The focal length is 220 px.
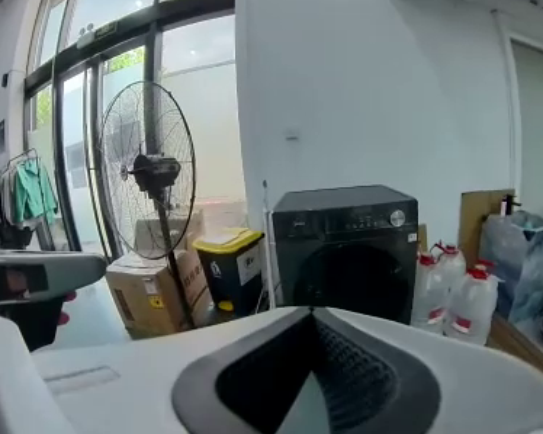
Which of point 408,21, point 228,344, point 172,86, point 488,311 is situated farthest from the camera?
point 172,86

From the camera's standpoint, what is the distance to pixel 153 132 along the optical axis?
6.391ft

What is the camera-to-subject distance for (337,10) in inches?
46.16

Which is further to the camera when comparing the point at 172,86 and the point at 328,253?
the point at 172,86

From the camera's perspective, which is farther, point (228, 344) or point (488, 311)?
point (488, 311)

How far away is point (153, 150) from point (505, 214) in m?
3.202

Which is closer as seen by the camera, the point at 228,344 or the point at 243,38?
the point at 228,344

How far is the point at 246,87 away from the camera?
1447 mm

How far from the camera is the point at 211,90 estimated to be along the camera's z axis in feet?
5.814

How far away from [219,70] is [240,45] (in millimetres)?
399

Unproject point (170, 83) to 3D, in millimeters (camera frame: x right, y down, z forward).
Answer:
(-998, -1232, 1843)

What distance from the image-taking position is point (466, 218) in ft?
4.428

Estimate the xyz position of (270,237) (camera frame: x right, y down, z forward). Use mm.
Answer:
(-5, 108, 1167)

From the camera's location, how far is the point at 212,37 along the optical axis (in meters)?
1.663

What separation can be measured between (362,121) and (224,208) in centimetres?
134.6

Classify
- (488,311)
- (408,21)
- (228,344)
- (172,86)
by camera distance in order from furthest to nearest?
1. (172,86)
2. (408,21)
3. (488,311)
4. (228,344)

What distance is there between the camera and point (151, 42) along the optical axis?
68.23 inches

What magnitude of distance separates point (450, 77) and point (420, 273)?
1.513 meters

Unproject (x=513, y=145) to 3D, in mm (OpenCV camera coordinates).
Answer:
(2031, -602, 1120)

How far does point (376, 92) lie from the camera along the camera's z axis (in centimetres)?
128.2

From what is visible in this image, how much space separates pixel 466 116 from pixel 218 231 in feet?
7.003

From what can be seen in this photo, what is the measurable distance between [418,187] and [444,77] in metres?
0.906

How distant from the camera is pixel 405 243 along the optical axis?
77.4 centimetres
